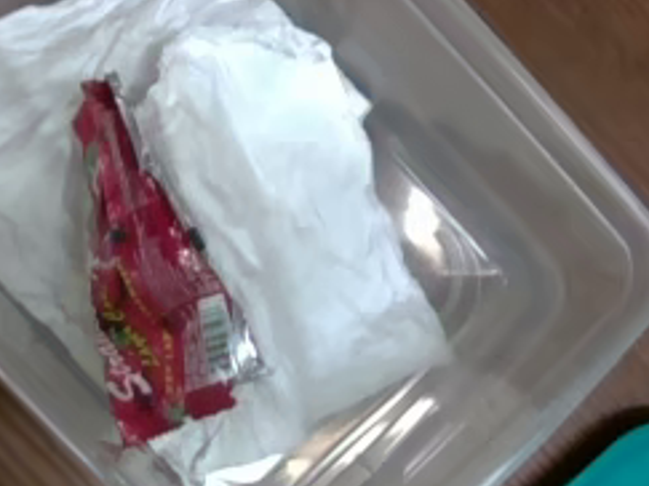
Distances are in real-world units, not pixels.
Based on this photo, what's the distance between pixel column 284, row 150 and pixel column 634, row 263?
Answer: 13.2 cm or so.
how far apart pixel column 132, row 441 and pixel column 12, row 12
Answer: The distance is about 19.0 cm.
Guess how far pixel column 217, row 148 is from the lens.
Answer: It's 34.1 cm away.
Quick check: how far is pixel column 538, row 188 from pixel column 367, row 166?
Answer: About 6.7 cm.
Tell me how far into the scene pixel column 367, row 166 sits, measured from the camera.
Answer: Its depth is about 37.0 cm.
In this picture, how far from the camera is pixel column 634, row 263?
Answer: Approximately 30.8 cm.
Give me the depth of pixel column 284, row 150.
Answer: Depth: 35.3 cm.
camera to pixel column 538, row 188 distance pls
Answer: It's about 34.3 cm away.
